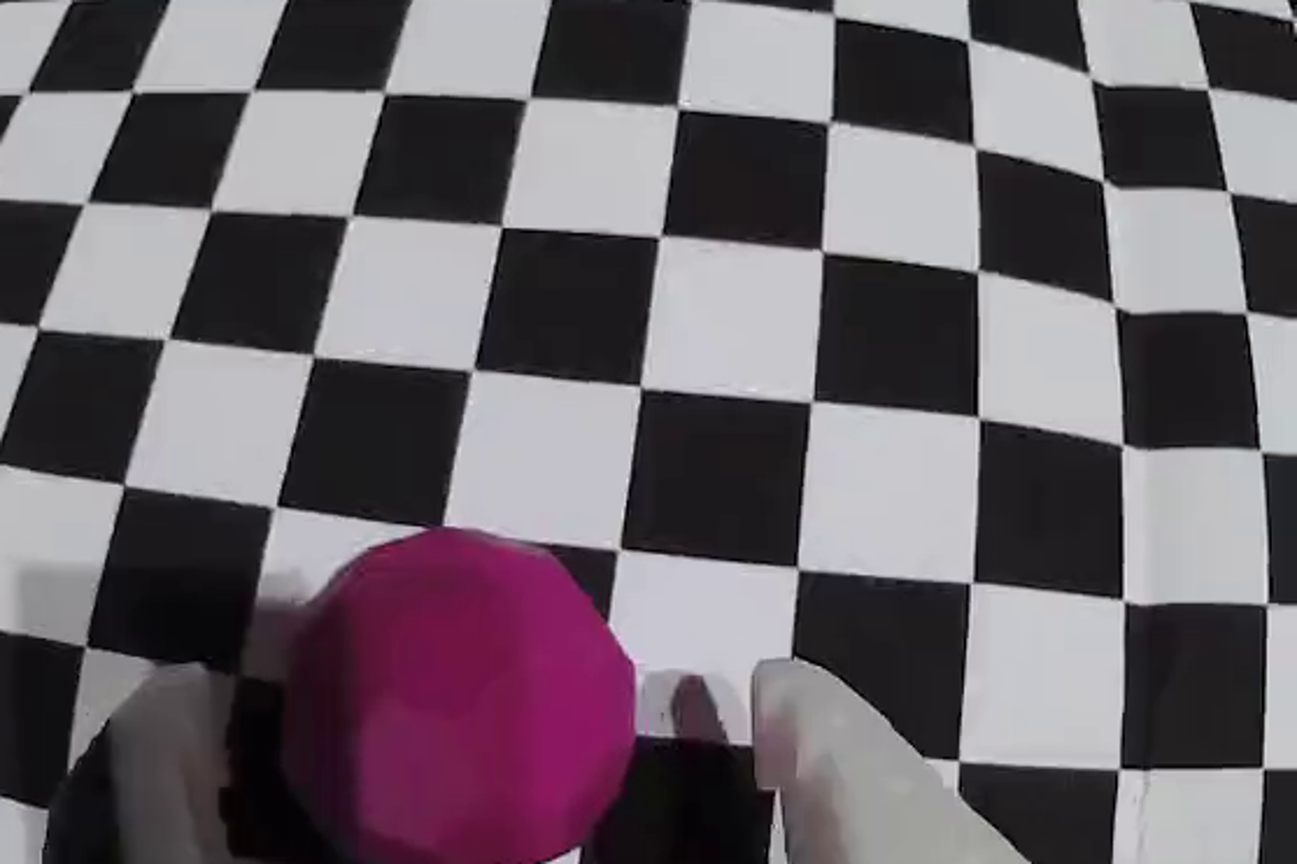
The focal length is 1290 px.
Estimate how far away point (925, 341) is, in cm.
15.2
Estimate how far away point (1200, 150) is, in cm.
16.4
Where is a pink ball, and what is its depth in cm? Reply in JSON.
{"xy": [462, 685], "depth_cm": 10.4}
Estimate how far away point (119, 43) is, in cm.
17.0
